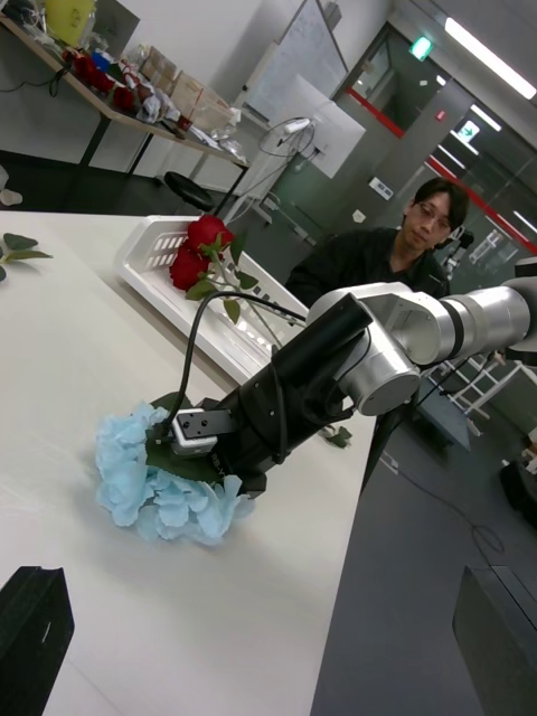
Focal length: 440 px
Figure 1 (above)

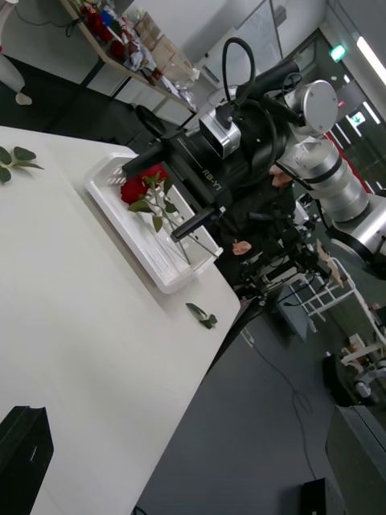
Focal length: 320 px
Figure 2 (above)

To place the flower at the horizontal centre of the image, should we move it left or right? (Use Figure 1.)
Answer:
right
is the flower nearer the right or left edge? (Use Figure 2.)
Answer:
left
